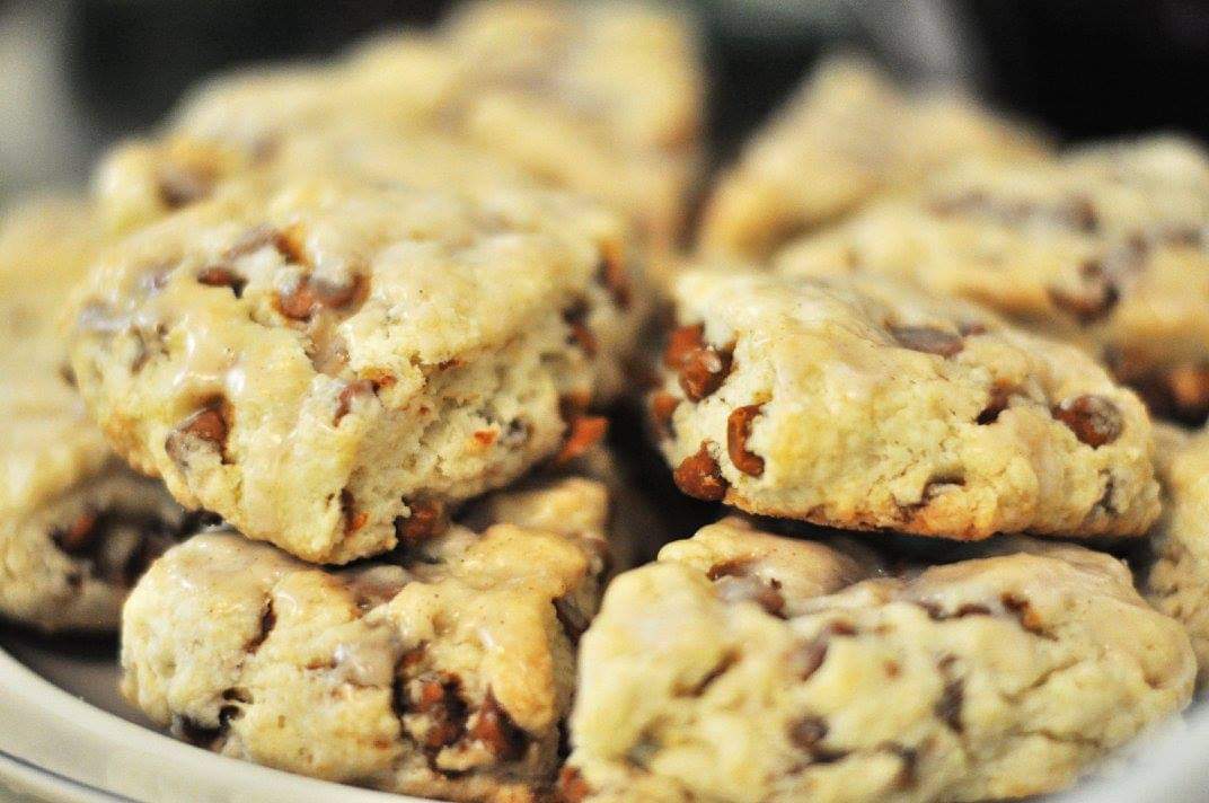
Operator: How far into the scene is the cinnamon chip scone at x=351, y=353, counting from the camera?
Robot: ~236 millimeters.
